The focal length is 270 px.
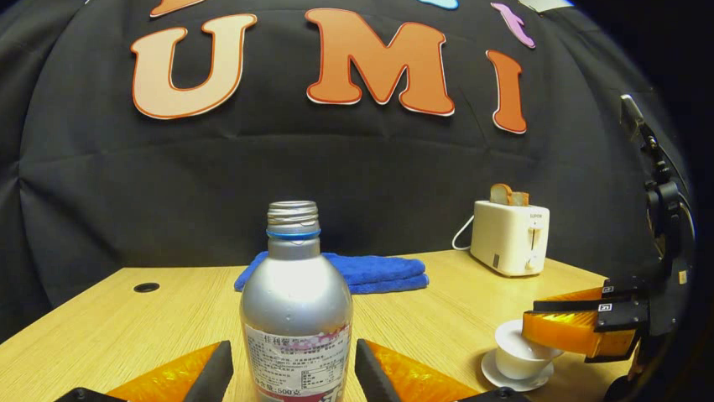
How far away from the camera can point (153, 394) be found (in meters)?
0.06

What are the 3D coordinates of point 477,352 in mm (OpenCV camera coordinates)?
(182, 216, 287)

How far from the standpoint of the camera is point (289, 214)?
0.13 metres

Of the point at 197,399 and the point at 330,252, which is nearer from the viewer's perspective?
the point at 197,399

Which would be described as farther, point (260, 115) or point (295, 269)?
point (260, 115)

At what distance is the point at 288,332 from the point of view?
11.7 centimetres

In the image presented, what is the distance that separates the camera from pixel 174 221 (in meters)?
0.54

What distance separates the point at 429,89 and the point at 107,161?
0.85 m

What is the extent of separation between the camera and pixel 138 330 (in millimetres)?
259

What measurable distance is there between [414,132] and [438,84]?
190 millimetres

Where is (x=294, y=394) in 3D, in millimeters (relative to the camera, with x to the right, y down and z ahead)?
(-30, 132, 120)

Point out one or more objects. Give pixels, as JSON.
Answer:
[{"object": "teacup", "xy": [517, 359]}, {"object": "upright water bottle", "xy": [295, 330]}]

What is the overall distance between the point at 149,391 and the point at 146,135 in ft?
2.01

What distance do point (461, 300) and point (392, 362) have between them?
16.16 inches

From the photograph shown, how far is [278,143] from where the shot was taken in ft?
1.93

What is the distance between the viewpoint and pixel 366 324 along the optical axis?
0.37 meters

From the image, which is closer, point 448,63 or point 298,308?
point 298,308

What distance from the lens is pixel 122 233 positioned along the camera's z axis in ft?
1.59
